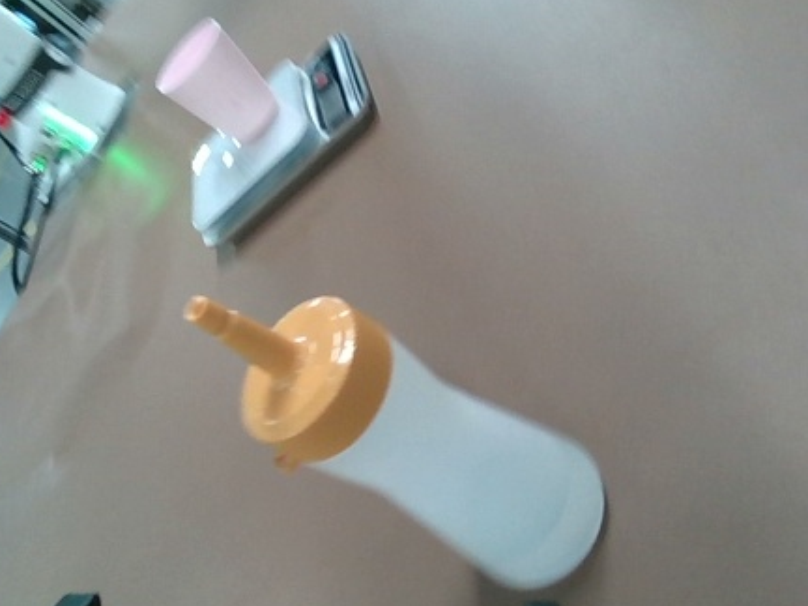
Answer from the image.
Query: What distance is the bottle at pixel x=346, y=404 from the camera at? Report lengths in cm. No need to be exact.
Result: 22cm
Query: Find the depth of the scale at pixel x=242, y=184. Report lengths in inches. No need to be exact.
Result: 25in
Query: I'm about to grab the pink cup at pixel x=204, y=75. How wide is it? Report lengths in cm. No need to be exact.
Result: 6cm
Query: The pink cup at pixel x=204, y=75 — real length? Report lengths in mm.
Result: 108mm
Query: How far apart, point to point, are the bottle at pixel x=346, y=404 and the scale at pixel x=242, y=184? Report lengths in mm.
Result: 454mm
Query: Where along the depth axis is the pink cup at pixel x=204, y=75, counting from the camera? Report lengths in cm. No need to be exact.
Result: 60cm
